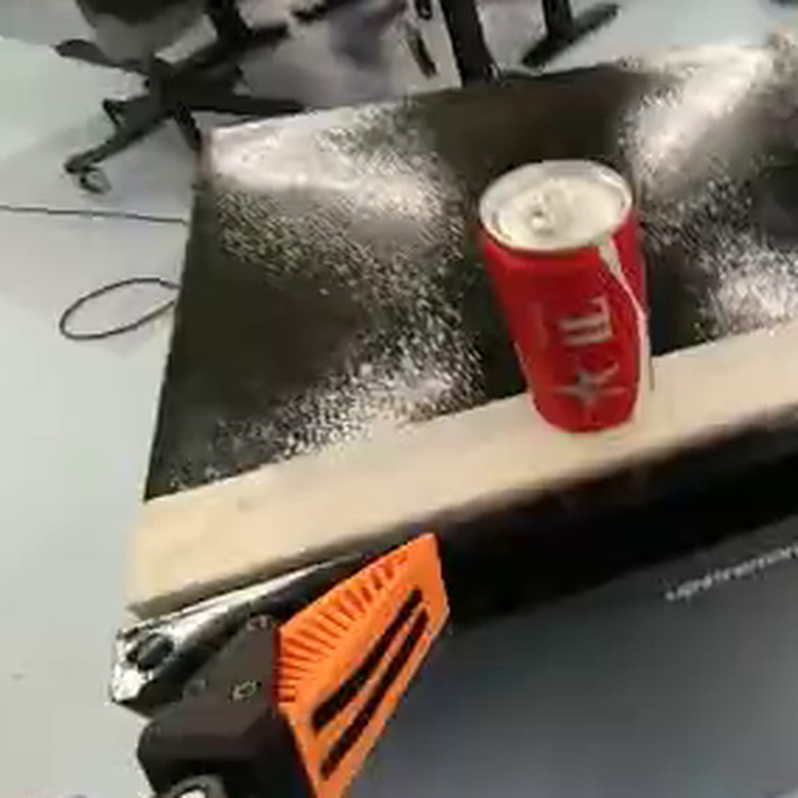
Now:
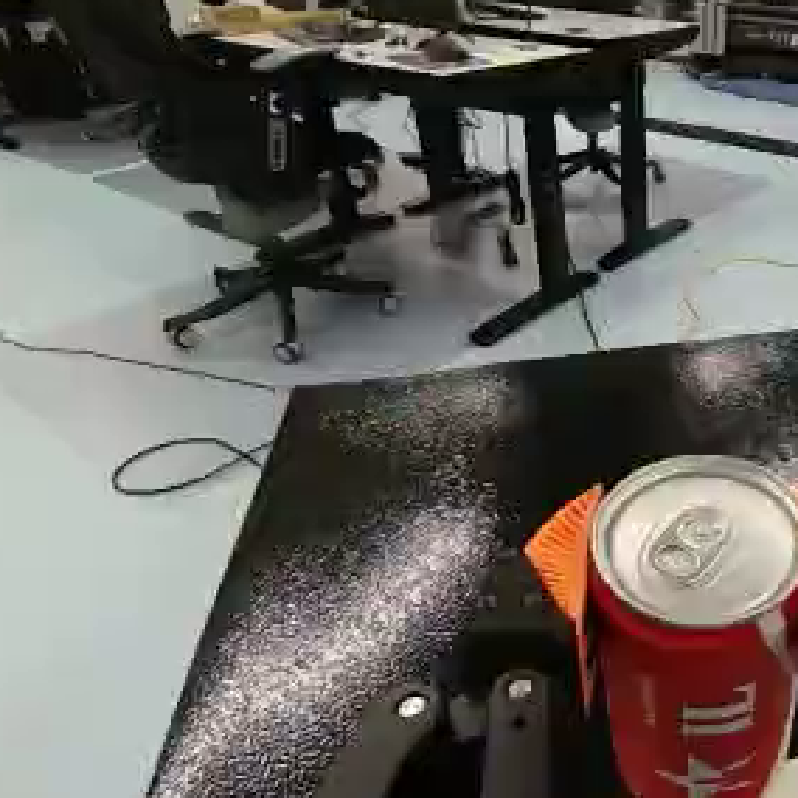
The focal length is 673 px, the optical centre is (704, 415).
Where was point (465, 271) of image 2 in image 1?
[377, 82]
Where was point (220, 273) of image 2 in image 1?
[111, 107]
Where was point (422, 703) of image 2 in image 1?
moved
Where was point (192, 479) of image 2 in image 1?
[139, 319]
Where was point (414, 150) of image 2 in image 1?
out of view
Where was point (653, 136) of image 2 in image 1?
out of view
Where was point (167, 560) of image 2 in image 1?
[137, 395]
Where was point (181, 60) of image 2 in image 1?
out of view
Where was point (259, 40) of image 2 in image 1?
out of view
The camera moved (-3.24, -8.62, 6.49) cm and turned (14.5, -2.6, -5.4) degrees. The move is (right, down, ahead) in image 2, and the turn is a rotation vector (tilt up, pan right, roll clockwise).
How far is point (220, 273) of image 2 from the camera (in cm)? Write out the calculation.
Match in image 1: (111, 107)
Lens distortion: too large to triangulate
Depth by eye ≈ 218.5 cm
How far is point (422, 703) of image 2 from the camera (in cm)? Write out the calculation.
Match in image 1: it moved, so can't triangulate
Depth by eye ≈ 12.6 cm
